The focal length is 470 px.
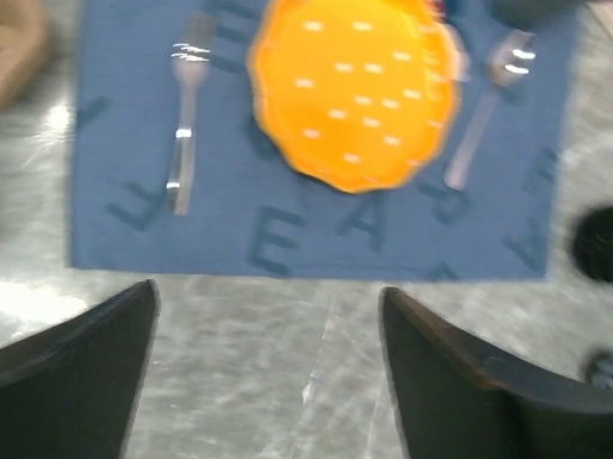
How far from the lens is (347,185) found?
426 mm

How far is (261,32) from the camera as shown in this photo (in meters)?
0.405

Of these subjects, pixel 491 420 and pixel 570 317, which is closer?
pixel 491 420

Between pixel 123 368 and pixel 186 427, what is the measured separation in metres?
0.332

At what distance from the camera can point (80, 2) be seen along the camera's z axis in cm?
35.6

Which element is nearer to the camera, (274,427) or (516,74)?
(274,427)

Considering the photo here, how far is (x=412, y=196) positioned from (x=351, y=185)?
77mm

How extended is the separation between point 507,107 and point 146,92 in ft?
1.193

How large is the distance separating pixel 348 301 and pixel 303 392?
0.327ft

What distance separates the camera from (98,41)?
0.361m

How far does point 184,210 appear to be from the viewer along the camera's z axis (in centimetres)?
39.5

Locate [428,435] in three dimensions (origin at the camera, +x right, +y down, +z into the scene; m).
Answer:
(0.028, 0.046, 0.105)

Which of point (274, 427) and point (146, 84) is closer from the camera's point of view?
point (146, 84)

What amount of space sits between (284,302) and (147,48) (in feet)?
0.817

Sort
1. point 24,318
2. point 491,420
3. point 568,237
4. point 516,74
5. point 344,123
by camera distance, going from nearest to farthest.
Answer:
point 491,420
point 24,318
point 344,123
point 516,74
point 568,237

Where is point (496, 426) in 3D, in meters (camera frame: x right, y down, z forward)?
(0.029, 0.030, 0.072)

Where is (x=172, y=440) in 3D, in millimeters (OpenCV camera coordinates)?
(-122, 191, 412)

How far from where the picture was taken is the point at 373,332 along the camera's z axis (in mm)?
472

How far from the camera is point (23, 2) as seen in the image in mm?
293

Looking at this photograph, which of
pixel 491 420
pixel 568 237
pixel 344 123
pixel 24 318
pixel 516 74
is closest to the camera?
pixel 491 420

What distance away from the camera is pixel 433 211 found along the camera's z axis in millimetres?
480

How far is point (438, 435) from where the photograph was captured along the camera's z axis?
9.9 cm

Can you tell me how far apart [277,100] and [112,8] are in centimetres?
14.9
